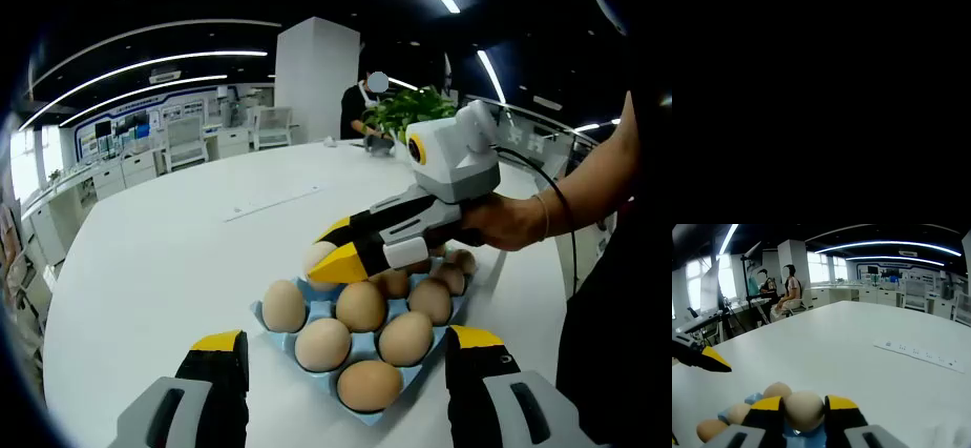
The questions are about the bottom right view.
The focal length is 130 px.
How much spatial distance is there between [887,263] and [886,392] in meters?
6.993

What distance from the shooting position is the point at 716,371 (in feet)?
0.393

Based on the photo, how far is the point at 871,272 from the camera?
4653mm

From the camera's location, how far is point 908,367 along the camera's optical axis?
0.743ft

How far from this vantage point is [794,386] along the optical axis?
0.214 metres

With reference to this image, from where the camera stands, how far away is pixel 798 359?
294 millimetres

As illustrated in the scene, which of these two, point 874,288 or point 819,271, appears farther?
point 819,271

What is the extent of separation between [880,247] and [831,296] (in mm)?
4193

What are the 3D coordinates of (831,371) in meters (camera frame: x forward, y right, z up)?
(0.247, 0.021, -0.070)

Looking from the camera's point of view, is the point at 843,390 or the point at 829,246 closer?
the point at 843,390

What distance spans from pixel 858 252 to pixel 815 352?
6769mm

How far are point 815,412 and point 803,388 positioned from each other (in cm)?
11.8

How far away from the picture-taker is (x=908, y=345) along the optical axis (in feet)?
1.009

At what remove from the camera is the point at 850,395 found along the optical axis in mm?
186

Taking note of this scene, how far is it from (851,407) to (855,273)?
7.254 m

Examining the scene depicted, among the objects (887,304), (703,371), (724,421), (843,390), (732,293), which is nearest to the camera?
(724,421)

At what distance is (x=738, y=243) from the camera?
105.46 inches

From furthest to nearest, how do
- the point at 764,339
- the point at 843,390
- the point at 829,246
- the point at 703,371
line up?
the point at 829,246 → the point at 764,339 → the point at 703,371 → the point at 843,390

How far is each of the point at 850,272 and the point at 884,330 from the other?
21.865 ft

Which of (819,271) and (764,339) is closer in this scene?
(764,339)

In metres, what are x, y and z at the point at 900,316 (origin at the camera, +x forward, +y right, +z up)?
(0.550, 0.397, 0.096)

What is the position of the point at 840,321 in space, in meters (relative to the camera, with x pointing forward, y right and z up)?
(0.523, 0.081, 0.060)

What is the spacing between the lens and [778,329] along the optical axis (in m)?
0.494
